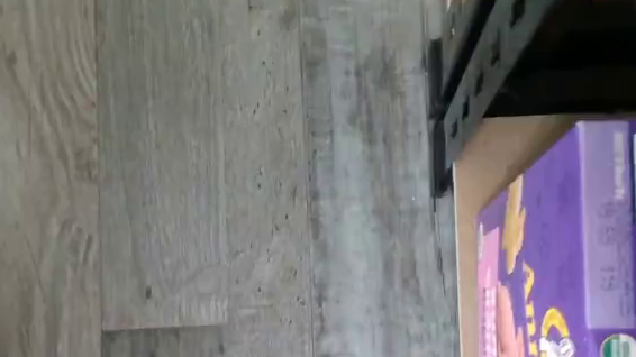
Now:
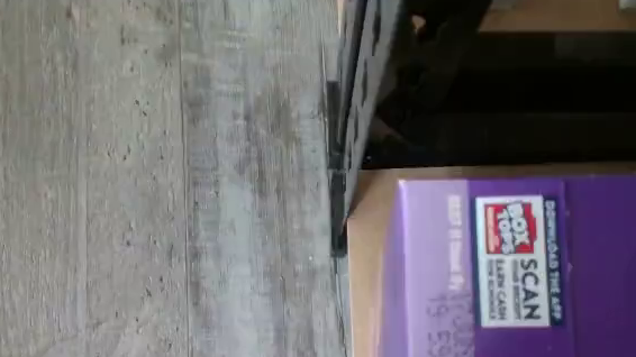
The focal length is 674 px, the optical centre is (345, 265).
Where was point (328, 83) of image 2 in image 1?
[430, 42]
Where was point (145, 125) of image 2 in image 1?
[271, 82]
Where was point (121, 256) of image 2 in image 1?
[254, 196]
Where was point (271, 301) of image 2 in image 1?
[379, 235]
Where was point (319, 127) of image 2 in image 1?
[421, 81]
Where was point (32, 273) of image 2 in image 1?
[181, 210]
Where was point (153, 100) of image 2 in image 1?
[277, 60]
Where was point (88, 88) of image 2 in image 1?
[221, 50]
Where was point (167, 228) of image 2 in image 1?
[291, 172]
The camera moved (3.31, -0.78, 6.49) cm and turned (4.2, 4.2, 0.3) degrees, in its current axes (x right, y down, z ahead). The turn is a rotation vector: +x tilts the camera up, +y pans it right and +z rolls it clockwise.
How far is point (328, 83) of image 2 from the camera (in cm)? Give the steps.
Match in image 1: (430, 42)
Lens distortion: small
Without the rotation = (430, 42) rotated by (-4.2, -4.2, -0.3) degrees = (378, 97)
Disparity in x = 378 - 328 = 50 px
Pixels from centre = 378 - 345 = 33 px
Depth = (focal length * move right - pixels from centre * move ahead) / disparity = (674 * 3.31 - 33 * 6.49) / 50 = (2230.94 - 214.17) / 50 = 2016.77 / 50 = 40.3 cm
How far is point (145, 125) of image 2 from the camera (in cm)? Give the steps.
Match in image 1: (271, 82)
Lens distortion: small
Without the rotation = (271, 82) rotated by (-4.2, -4.2, -0.3) degrees = (221, 133)
Disparity in x = 221 - 145 = 76 px
Pixels from centre = 221 - 345 = -124 px
Depth = (focal length * move right - pixels from centre * move ahead) / disparity = (674 * 3.31 - (-124) * 6.49) / 76 = (2230.94 - (-804.76)) / 76 = 3035.7 / 76 = 39.9 cm
